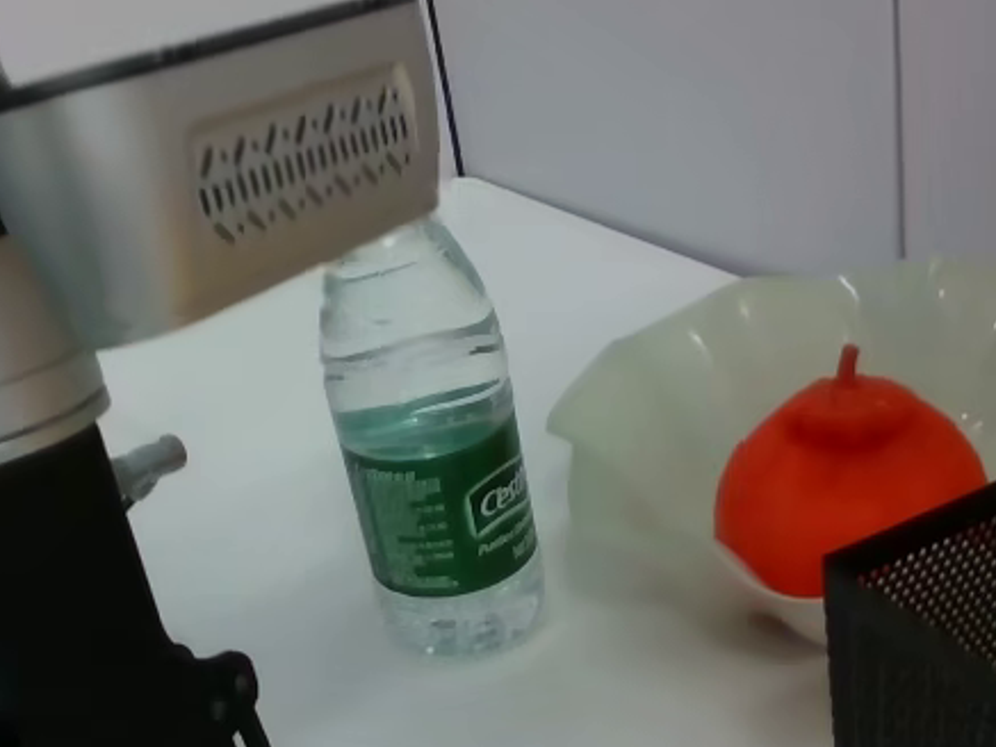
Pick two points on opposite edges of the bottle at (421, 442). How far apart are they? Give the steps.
True span ~ 5.7 cm
Edge pixels: (344, 458), (516, 423)
Apparent span = sqrt((516 - 344)**2 + (458 - 423)**2) = 176 px
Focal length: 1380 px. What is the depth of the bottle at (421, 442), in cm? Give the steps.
Depth = focal length * true span / apparent span = 1380 * 5.7 / 176 = 44.7 cm
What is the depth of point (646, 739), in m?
0.421
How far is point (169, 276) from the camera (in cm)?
25.5
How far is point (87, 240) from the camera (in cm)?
25.2
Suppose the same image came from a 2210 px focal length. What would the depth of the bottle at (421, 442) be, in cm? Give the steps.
Depth = focal length * true span / apparent span = 2210 * 5.7 / 176 = 71.6 cm
